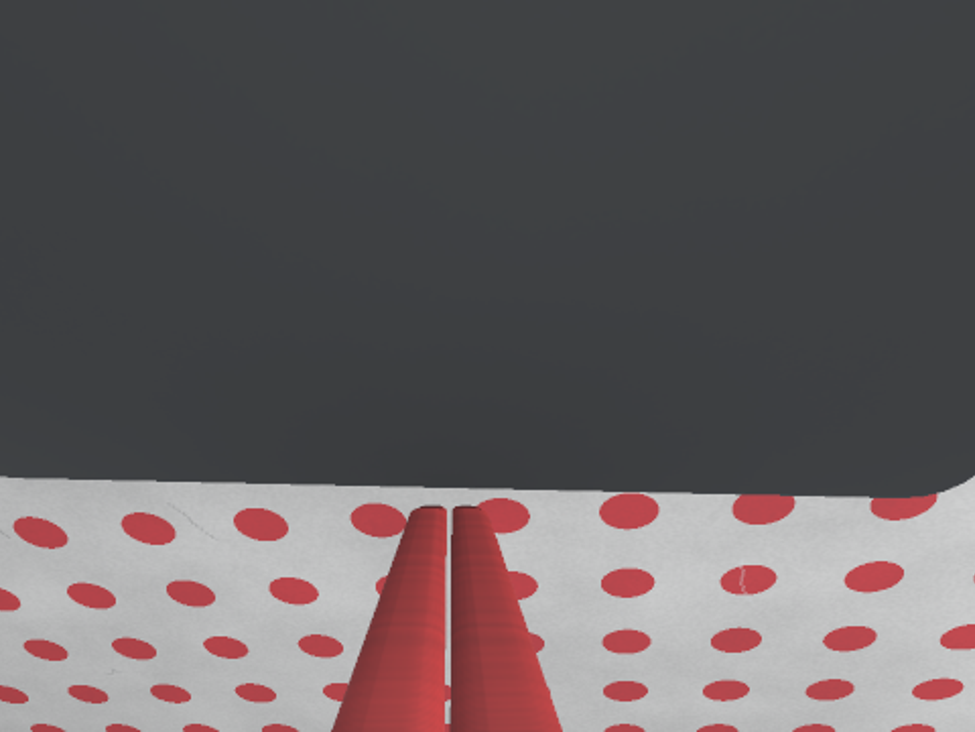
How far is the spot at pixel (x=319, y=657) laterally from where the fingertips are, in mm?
left 27 mm

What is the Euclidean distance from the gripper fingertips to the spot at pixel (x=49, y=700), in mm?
128 mm

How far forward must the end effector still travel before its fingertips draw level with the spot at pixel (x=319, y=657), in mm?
6 mm

